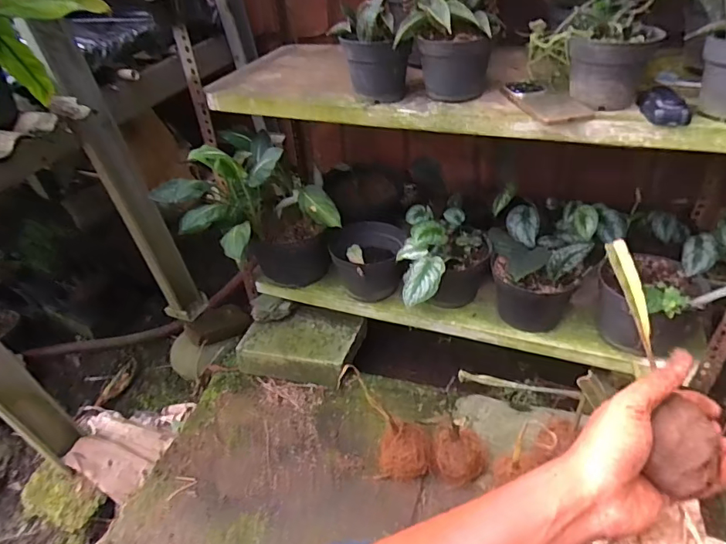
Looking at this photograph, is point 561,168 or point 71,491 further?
point 561,168

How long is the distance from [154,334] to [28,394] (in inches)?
22.02

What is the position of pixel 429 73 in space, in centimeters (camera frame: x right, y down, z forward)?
(10.7, -31.7, 76.9)

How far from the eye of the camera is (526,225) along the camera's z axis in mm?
1006

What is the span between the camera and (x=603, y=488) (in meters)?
0.336

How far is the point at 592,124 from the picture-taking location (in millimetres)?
693

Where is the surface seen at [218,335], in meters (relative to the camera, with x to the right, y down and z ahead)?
(-0.384, 0.169, 1.277)

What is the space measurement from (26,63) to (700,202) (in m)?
1.263

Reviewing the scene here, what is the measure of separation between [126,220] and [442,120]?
0.769 meters

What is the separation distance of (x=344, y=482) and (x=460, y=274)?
0.508 metres

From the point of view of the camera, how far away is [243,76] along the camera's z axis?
3.380 ft

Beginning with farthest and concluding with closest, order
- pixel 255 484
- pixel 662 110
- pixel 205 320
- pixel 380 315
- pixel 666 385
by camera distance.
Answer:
pixel 205 320, pixel 380 315, pixel 255 484, pixel 662 110, pixel 666 385

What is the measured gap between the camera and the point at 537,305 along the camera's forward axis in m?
1.014

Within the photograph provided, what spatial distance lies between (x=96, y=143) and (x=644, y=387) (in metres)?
1.070

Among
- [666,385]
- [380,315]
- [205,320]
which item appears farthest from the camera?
[205,320]

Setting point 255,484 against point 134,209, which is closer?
point 255,484

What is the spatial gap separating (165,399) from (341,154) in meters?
0.824

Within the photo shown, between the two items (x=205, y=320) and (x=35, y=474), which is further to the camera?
(x=205, y=320)

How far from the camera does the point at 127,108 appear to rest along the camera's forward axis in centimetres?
110.6

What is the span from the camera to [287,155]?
1.370 meters

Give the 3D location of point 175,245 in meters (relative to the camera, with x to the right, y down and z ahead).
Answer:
(-0.478, -0.068, 1.228)

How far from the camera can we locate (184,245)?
124.8 centimetres

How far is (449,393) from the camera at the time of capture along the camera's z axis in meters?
1.076
